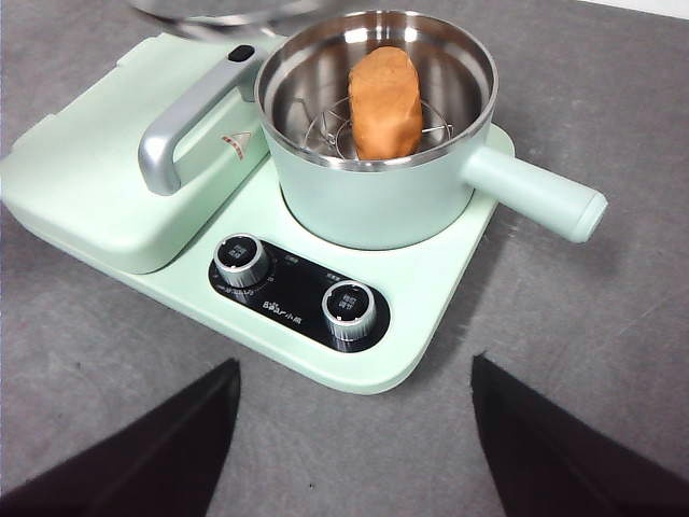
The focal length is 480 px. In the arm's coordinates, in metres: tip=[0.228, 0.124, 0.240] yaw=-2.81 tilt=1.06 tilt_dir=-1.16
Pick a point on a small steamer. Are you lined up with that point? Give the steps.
Small steamer: pixel (376, 206)
Where the gripper would land if it went straight down: below the image
Error right in the image ≈ 0.000 m
Error up in the image ≈ 0.163 m
Image right, in the arm's axes = (cos(yaw), sin(yaw)) = (cos(-2.81), sin(-2.81)) = (-0.946, -0.326)
Image up, in the arm's axes = (-sin(yaw), cos(yaw)) = (0.326, -0.946)
Move = error right × image right + error up × image up = 0.000 × (-0.946, -0.326) + 0.163 × (0.326, -0.946) = (0.053, -0.154) m
Target = tip + move = (0.228, 0.124) + (0.053, -0.154) = (0.281, -0.030) m
Distance to move = √(0.053² + (-0.154)²) = 0.163 m
Lined up (within 0.02 m)? 0.163 ≥ 0.02, so no
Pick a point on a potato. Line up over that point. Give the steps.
Potato: pixel (385, 103)
Where the gripper would land if it went straight down: below the image
Error right in the image ≈ 0.011 m
Error up in the image ≈ 0.215 m
Image right, in the arm's axes = (cos(yaw), sin(yaw)) = (cos(-2.81), sin(-2.81)) = (-0.946, -0.326)
Image up, in the arm's axes = (-sin(yaw), cos(yaw)) = (0.326, -0.946)
Move = error right × image right + error up × image up = 0.011 × (-0.946, -0.326) + 0.215 × (0.326, -0.946) = (0.060, -0.207) m
Target = tip + move = (0.228, 0.124) + (0.060, -0.207) = (0.288, -0.083) m
Distance to move = √(0.060² + (-0.207)²) = 0.216 m
Lined up already (within 0.02 m)? 0.216 ≥ 0.02, so no
